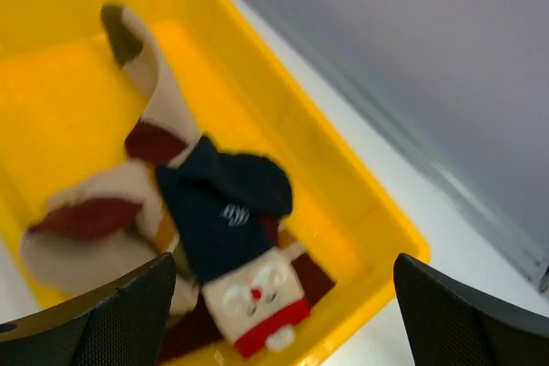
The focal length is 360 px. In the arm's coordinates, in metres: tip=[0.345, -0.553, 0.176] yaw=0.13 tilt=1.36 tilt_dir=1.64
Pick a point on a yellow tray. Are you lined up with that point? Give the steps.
Yellow tray: pixel (69, 108)
Where the gripper would land, going straight down: (238, 321)
Gap right in the picture ~ -0.154 m
Gap up in the picture ~ 0.177 m
Picture right, in the arm's axes = (cos(yaw), sin(yaw)) = (cos(0.13), sin(0.13)) = (0.992, 0.130)
Picture up, in the arm's axes = (-sin(yaw), cos(yaw)) = (-0.130, 0.992)
Move = gap right * picture right + gap up * picture up = -0.154 * (0.992, 0.130) + 0.177 * (-0.130, 0.992) = (-0.176, 0.156) m
New position = tip + move = (0.345, -0.553) + (-0.176, 0.156) = (0.169, -0.397) m
Distance to move = sqrt((-0.176)**2 + 0.156**2) = 0.235 m
Lined up (within 0.02 m)? 0.235 >= 0.02, so no
